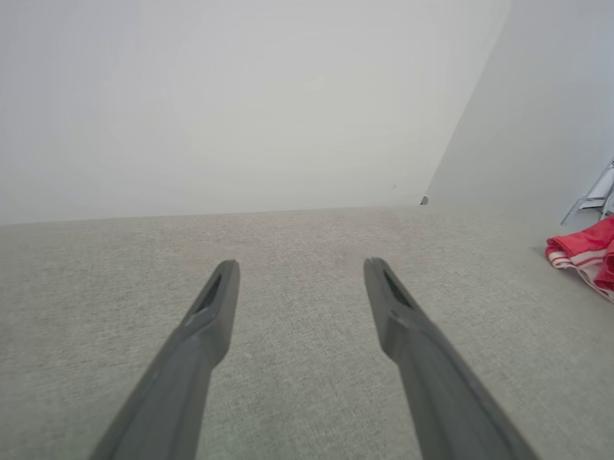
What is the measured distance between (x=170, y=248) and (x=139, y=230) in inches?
1.44

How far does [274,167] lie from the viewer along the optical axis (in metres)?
0.493

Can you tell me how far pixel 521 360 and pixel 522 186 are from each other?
2.936ft

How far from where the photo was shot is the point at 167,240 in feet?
0.840

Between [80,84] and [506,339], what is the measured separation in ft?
1.522

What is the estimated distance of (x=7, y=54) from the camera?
0.274 metres

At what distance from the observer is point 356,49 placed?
0.440 metres

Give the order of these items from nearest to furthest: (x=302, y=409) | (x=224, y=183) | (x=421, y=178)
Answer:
(x=302, y=409)
(x=224, y=183)
(x=421, y=178)

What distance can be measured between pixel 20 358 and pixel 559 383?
1.087 feet

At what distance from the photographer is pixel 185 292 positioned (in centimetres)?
21.5

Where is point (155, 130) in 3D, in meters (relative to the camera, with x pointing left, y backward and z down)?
(0.190, -0.380, -0.125)

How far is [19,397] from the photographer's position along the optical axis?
144 mm

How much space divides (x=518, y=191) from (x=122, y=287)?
1.071 m

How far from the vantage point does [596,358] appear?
0.239 m

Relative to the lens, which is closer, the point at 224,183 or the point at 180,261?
the point at 180,261

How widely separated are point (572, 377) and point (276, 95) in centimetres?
42.7

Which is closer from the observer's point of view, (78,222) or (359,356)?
(359,356)

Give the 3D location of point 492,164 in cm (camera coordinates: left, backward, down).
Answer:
(-47.4, -80.1, -17.0)

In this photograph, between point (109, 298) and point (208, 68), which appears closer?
point (109, 298)

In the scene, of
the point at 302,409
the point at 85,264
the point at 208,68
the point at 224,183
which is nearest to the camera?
the point at 302,409

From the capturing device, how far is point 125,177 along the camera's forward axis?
0.393 meters

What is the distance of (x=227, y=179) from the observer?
1.525 feet

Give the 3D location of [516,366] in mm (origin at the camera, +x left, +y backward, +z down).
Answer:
(-143, -215, 94)
